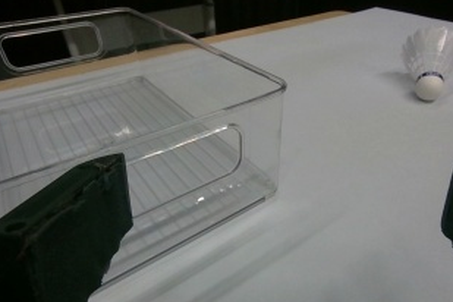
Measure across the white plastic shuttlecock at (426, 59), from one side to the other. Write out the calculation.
Physical size ≈ 5.6 cm
Edges: (404, 47), (449, 71)
Apparent size = √((449 − 404)² + (71 − 47)²) = 51 px
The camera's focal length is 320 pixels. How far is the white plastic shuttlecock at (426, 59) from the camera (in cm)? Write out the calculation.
Distance from the camera = focal length × physical size / apparent size = 320 × 5.6 / 51 = 35.1 cm
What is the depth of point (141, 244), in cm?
18.3
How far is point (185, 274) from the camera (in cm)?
16.7
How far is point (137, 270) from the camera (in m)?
0.169
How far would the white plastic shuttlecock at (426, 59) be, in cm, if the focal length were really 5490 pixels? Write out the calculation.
Distance from the camera = focal length × physical size / apparent size = 5490 × 5.6 / 51 = 602.8 cm
